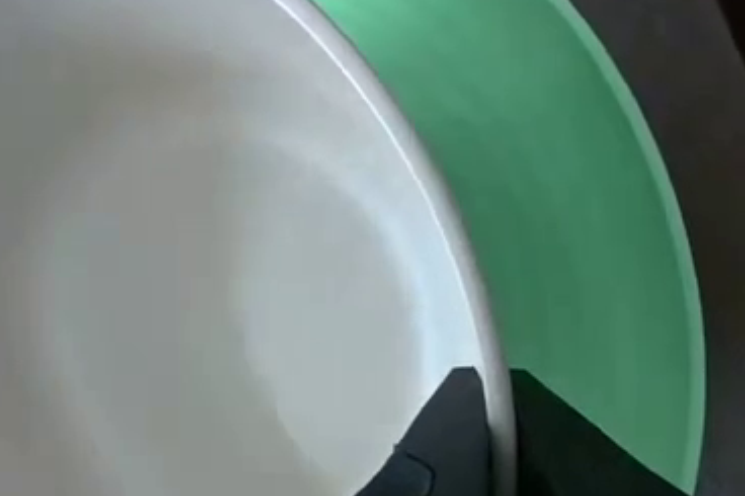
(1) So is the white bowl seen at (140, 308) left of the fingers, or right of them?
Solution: left
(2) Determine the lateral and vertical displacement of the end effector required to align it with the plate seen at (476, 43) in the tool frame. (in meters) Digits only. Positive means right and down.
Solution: (-0.003, -0.057)
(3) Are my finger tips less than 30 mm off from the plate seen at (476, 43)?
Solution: No.
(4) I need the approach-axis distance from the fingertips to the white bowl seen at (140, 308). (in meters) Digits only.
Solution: 0.054
